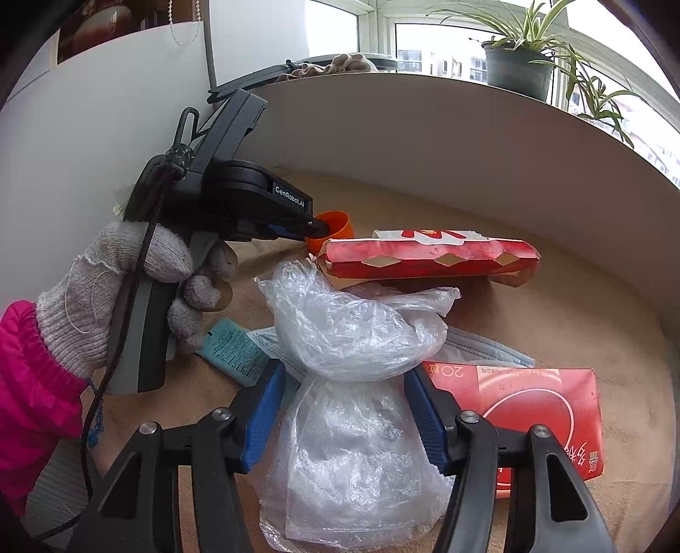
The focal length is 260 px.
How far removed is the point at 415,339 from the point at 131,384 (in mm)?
151

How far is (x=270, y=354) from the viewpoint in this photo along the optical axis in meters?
0.155

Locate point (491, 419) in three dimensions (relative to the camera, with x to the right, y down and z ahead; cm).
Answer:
(7.5, 6.2, 10.5)

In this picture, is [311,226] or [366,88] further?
[366,88]

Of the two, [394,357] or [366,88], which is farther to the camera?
[366,88]

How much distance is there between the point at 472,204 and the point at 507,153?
0.083 m

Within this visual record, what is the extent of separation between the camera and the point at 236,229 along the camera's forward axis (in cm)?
15.9

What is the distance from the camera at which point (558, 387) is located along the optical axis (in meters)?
0.109

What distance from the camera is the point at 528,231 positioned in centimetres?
25.7

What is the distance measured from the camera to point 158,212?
101 mm

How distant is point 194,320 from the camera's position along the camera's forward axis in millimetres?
132

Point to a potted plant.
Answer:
(514, 64)

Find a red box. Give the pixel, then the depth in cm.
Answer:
(531, 408), 10.5 cm

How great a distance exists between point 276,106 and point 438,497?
469 millimetres

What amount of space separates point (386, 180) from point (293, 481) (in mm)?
344

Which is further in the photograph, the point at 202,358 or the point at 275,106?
the point at 275,106

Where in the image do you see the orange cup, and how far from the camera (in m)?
[340,227], 0.244 m

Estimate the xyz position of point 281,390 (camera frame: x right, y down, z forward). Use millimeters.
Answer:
(-27, 43, 110)

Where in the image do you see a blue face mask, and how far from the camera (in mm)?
(480, 345), 160 mm

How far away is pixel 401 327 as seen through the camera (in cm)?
11.4

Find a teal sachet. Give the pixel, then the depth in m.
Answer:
(233, 348), 0.166 m

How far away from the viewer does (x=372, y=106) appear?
262mm

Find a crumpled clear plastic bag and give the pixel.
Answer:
(352,327)
